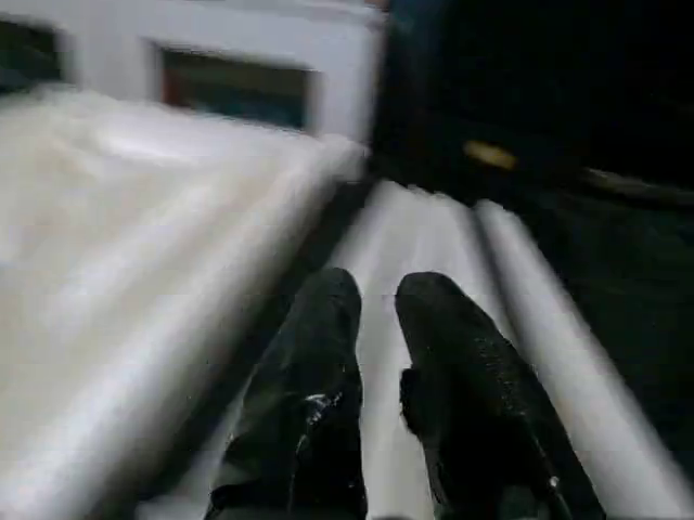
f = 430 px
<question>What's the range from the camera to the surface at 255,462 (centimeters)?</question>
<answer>7.0 centimeters</answer>
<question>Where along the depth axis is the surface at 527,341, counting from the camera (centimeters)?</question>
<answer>30.0 centimeters</answer>
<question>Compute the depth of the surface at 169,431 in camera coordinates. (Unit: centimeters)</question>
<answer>19.8 centimeters</answer>
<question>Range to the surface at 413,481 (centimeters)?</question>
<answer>18.1 centimeters</answer>
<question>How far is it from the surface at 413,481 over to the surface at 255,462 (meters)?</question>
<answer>0.134 meters</answer>
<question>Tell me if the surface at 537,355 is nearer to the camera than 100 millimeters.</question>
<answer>Nope</answer>
